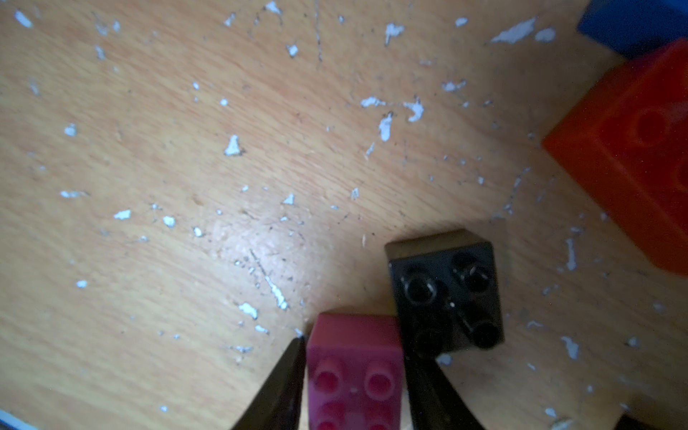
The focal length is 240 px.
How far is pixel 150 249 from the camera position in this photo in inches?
3.86

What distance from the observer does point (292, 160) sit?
91 millimetres

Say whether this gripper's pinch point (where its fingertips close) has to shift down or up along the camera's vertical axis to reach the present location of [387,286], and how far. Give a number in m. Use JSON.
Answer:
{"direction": "up", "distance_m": 0.024}

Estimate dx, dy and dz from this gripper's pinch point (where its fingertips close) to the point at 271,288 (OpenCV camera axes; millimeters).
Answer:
(-31, -22, 2)

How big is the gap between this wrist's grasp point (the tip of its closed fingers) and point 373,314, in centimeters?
1.6

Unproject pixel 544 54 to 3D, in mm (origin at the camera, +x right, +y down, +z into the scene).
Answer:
(67, -50, 82)

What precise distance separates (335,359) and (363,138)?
7.1 centimetres

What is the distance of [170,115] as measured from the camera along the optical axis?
0.091 m

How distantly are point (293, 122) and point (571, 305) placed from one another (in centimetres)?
12.3

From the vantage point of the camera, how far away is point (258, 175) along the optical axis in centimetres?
9.2

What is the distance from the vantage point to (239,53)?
0.087 metres

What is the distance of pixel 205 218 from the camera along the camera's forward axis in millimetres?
95

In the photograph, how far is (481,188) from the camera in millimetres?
88

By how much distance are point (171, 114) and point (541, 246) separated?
14.6 centimetres

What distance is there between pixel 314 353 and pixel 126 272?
8.6 cm

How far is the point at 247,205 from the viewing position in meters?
0.094

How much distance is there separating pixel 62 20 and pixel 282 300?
0.418ft

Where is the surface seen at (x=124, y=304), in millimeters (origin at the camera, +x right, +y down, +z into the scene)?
(-94, 36, 102)

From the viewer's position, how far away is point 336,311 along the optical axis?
0.097 metres

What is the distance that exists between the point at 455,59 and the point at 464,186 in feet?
0.135

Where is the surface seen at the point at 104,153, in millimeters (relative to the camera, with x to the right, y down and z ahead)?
(-95, -22, 94)

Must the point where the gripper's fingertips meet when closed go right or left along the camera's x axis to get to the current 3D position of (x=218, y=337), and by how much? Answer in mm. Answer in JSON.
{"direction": "left", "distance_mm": 55}
